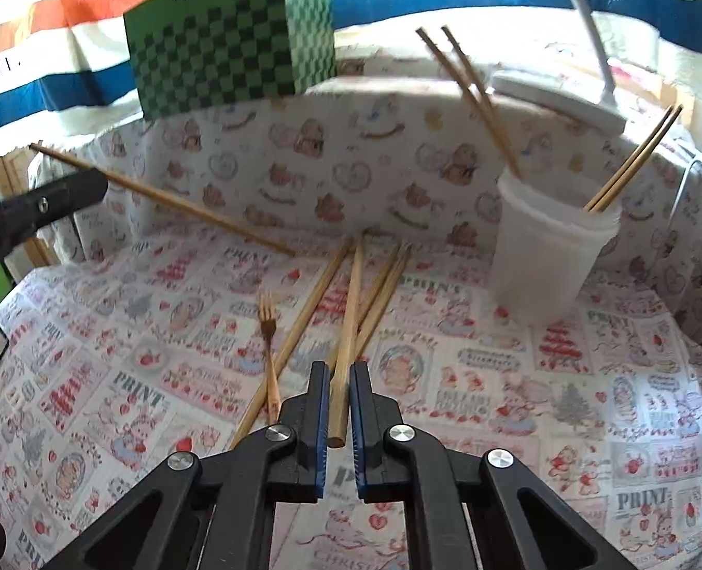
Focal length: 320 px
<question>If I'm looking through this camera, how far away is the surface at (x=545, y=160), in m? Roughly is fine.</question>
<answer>0.22 m</answer>
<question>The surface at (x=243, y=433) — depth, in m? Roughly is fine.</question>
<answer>0.16 m</answer>
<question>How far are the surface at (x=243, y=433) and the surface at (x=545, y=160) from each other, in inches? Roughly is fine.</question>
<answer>12 in</answer>
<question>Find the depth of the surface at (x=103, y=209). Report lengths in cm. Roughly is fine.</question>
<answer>38 cm</answer>
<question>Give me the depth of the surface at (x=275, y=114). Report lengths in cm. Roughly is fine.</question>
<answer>25 cm</answer>
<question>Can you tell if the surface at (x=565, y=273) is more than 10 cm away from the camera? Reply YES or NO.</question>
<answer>YES</answer>
